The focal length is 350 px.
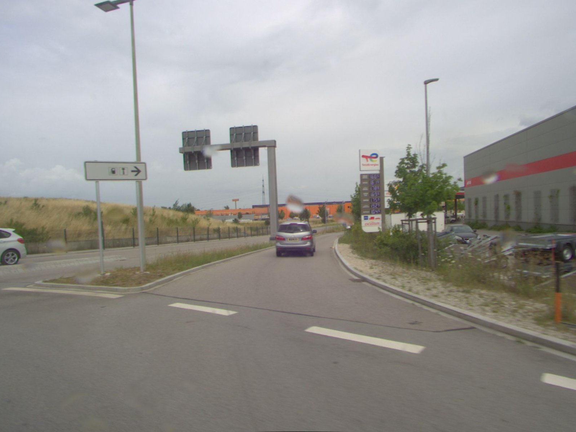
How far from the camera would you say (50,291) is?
8.23 meters

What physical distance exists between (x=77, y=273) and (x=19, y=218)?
25.3m

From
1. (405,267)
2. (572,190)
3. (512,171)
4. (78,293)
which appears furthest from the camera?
(512,171)

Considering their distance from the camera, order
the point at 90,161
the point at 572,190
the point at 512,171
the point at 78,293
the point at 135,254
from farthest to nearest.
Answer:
the point at 512,171 > the point at 572,190 > the point at 135,254 > the point at 90,161 > the point at 78,293

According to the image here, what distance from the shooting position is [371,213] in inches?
927

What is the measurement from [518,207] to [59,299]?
37139 millimetres

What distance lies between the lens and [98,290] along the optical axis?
26.5 feet

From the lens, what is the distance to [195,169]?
93.9ft

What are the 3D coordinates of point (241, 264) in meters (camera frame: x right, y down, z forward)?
(-1.77, 1.76, 13.39)

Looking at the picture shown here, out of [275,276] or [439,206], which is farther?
[439,206]

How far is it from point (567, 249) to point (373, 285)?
27.9ft

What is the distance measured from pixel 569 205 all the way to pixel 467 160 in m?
21.7

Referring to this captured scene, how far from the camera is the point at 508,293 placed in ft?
24.9

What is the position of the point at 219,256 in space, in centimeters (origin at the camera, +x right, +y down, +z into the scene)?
(-293, 166, 1516)

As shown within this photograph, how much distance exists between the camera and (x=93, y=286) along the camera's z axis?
8.46 meters

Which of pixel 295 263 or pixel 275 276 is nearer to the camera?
pixel 275 276

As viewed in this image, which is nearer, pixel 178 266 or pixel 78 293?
pixel 78 293

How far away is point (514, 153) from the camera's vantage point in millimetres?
33535

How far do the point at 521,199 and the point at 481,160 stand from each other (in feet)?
34.5

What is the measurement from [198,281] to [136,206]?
52.4 meters

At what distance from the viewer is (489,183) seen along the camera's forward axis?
1558 inches

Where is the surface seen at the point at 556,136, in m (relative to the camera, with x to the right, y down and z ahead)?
(20.82, -5.90, 26.99)

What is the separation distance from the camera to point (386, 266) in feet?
40.8
